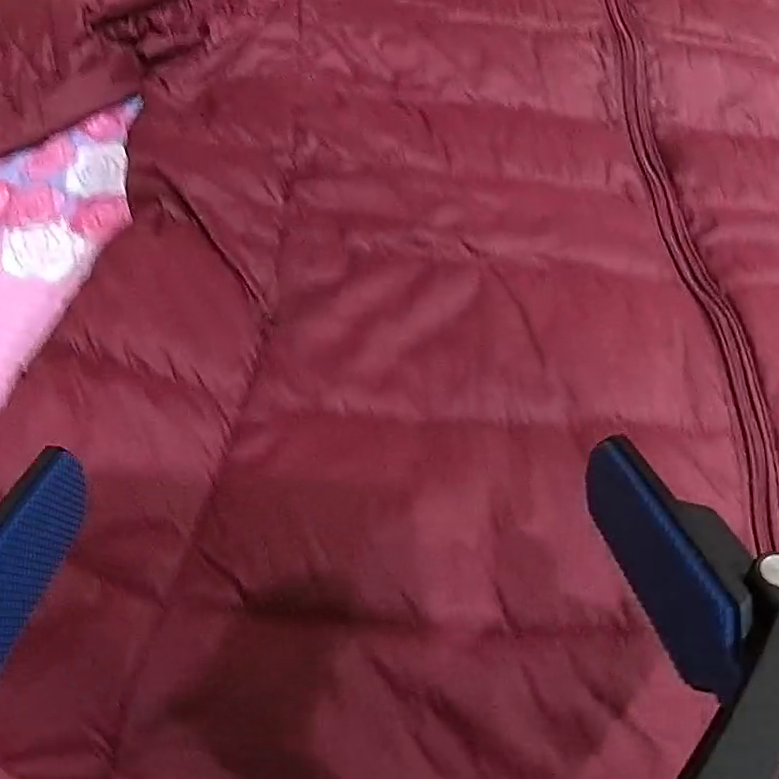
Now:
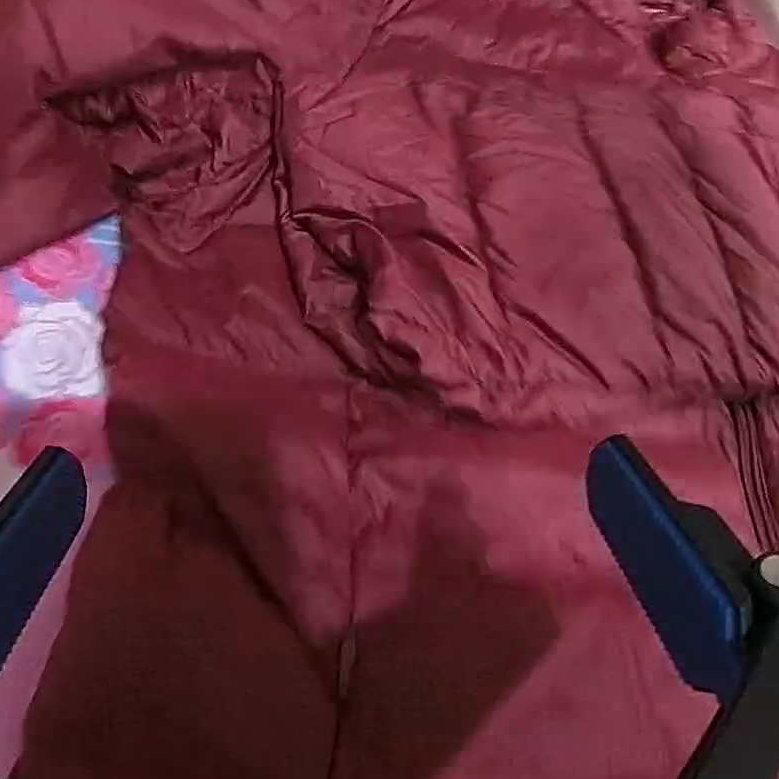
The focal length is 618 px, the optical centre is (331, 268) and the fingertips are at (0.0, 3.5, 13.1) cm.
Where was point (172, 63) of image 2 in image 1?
out of view
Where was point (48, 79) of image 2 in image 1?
[91, 11]
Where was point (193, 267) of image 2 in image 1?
[193, 106]
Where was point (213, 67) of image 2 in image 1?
out of view
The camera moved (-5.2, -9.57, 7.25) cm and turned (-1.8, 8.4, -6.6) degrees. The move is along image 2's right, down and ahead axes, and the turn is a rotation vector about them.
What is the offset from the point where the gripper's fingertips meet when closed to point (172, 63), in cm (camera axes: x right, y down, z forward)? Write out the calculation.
Same point in image 1: out of view, so can't triangulate
Depth ≈ 21.4 cm
Right of the camera ≈ -5.9 cm
Down from the camera ≈ -7.6 cm
From the fingertips = (right, down, depth) - fingertips = (-5.9, -7.6, 21.4) - (0.0, 3.5, 13.1) = (-5.9, -11.1, 8.3) cm
Between the fingers? no
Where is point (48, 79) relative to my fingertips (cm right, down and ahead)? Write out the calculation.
Same point in image 1: (91, 11)
Lens distortion: too large to triangulate
Depth ≈ 19.9 cm
Right of the camera ≈ -10.2 cm
Down from the camera ≈ -6.8 cm
From the fingertips = (right, down, depth) - fingertips = (-10.2, -6.8, 19.9) - (0.0, 3.5, 13.1) = (-10.2, -10.3, 6.8) cm
Between the fingers? no
